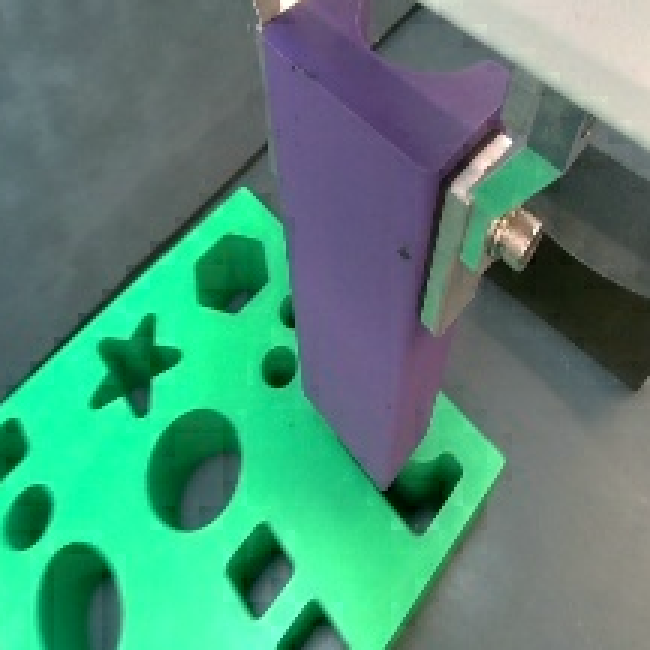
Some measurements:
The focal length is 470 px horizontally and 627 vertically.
How far away does the spot at pixel (642, 88) sit from the point where this was shot? Use cm. Answer: From the viewpoint of this photo, the spot at pixel (642, 88) is 6.0 cm away.
How far away does the spot at pixel (127, 254) sit from the point where this was shot? Use cm. Answer: From the viewpoint of this photo, the spot at pixel (127, 254) is 37.8 cm away.
How far away does the spot at pixel (179, 332) sit from the point where this was shot? Use cm. Answer: From the viewpoint of this photo, the spot at pixel (179, 332) is 29.9 cm away.
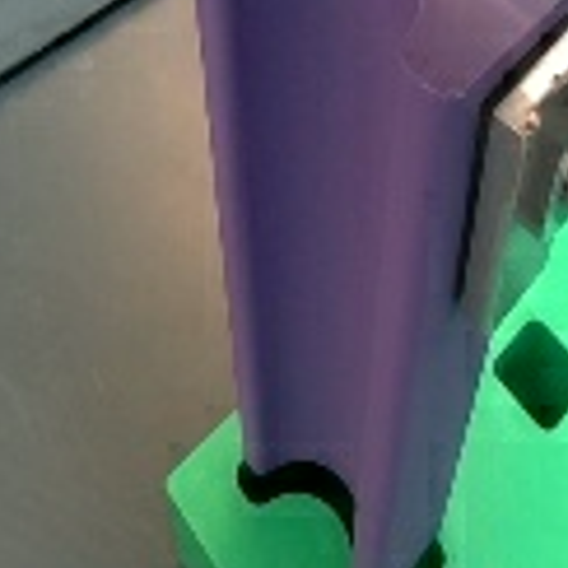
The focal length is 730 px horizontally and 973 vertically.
How far away does the spot at pixel (533, 81) sit from the point where this was shot? Use cm. Answer: From the viewpoint of this photo, the spot at pixel (533, 81) is 9.8 cm away.
How far away does the spot at pixel (58, 509) sit from the point where this was shot? Use cm. Answer: From the viewpoint of this photo, the spot at pixel (58, 509) is 28.2 cm away.
How far away does the spot at pixel (505, 430) sit from the point where this was shot? Use cm. Answer: From the viewpoint of this photo, the spot at pixel (505, 430) is 24.2 cm away.
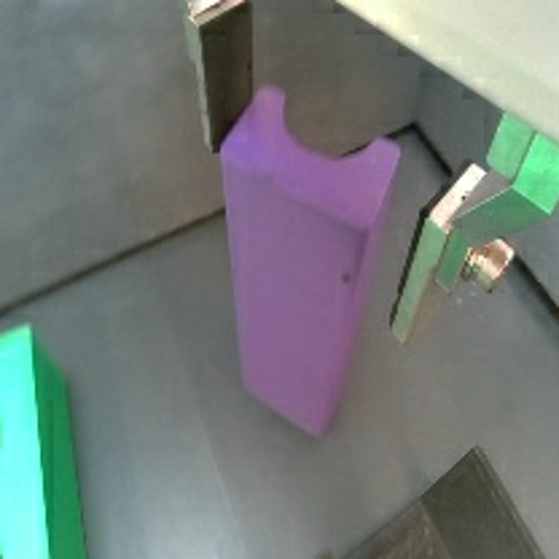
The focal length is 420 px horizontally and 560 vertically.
How far away does the spot at pixel (471, 342) sit from the point where this was shot? Use cm. Answer: From the viewpoint of this photo, the spot at pixel (471, 342) is 29.2 cm away.
How far away does the spot at pixel (106, 356) sit from the point where this was shot? Use cm. Answer: From the viewpoint of this photo, the spot at pixel (106, 356) is 28.4 cm away.
How far away does the spot at pixel (415, 280) sit from the point where this was shot? Use cm. Answer: From the viewpoint of this photo, the spot at pixel (415, 280) is 11.8 cm away.
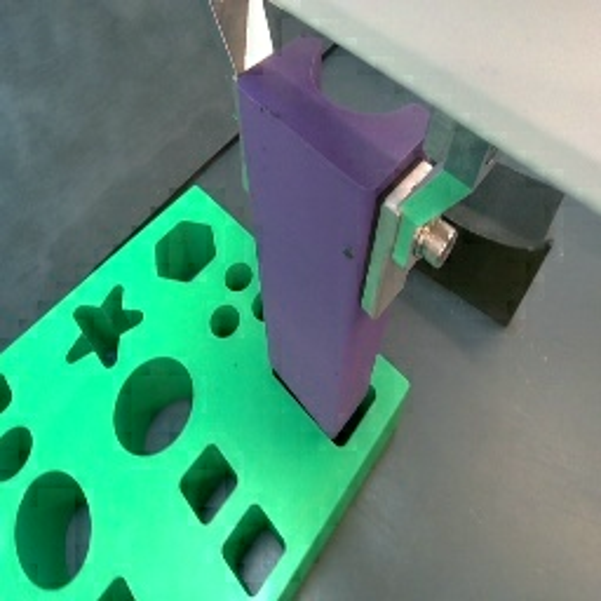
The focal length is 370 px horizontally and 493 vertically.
How far away does the spot at pixel (170, 416) sit from the point where this was shot? Use cm. Answer: From the viewpoint of this photo, the spot at pixel (170, 416) is 28.7 cm away.
How far away does the spot at pixel (536, 400) sit from the point where this was shot? Use cm. Answer: From the viewpoint of this photo, the spot at pixel (536, 400) is 27.9 cm away.
How far away does the spot at pixel (503, 365) sit from the point where this was shot? Use cm. Answer: From the viewpoint of this photo, the spot at pixel (503, 365) is 29.4 cm away.
